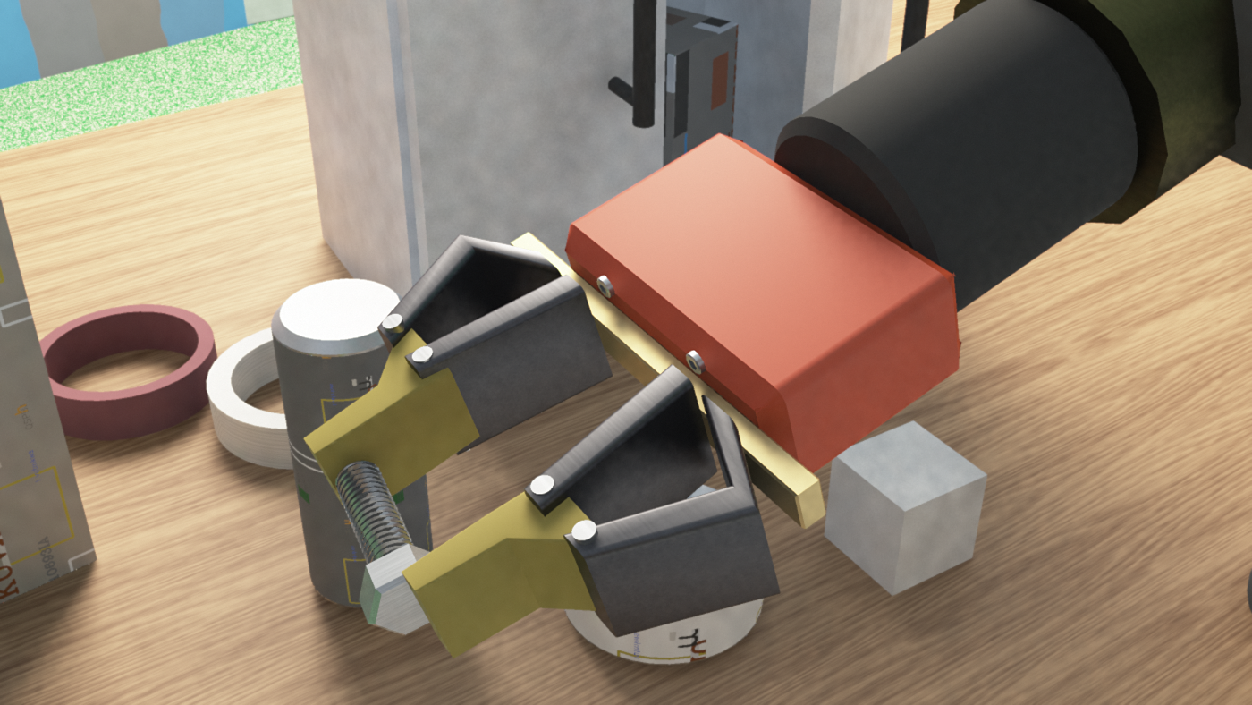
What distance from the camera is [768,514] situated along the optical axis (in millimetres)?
634

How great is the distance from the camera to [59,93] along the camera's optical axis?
2786mm

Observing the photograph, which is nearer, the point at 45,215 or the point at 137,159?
the point at 45,215

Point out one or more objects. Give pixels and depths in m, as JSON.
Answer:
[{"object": "block", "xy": [904, 506], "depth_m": 0.566}]

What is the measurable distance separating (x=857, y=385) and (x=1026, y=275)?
0.584m

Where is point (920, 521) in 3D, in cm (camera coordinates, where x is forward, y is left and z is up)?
(57.3, -12.3, -7.0)

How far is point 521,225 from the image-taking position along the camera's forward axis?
707 mm

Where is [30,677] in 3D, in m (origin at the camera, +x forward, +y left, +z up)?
(0.547, 0.236, -0.129)

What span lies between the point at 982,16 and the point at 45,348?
1.805ft

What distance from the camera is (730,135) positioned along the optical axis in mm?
827

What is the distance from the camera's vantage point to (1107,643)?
565mm

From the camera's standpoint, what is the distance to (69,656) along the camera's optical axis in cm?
55.6

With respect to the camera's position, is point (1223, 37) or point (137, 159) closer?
point (1223, 37)

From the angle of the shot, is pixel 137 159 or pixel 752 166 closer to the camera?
pixel 752 166

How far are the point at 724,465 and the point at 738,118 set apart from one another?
2.235ft

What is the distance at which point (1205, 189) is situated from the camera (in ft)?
3.028

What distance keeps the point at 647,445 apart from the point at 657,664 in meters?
0.298

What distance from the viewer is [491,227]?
0.699 metres
